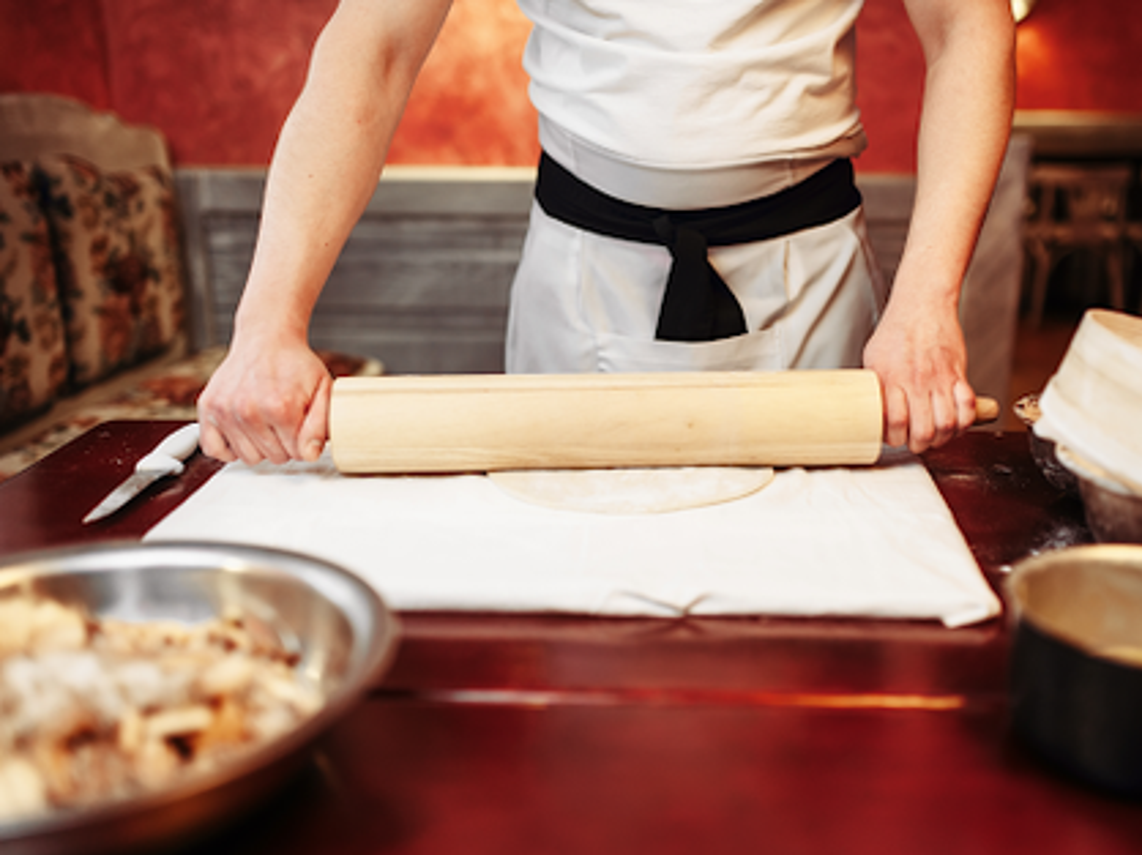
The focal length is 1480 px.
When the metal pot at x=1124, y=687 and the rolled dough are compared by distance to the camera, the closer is the metal pot.
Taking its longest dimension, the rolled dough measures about 24 centimeters.
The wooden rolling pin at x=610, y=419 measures 8 centimeters across.
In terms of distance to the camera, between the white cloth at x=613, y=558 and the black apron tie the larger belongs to the black apron tie.
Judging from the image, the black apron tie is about 34 centimeters long.
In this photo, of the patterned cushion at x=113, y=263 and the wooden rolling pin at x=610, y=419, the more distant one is the patterned cushion.
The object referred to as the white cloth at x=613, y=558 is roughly 66 centimeters long.
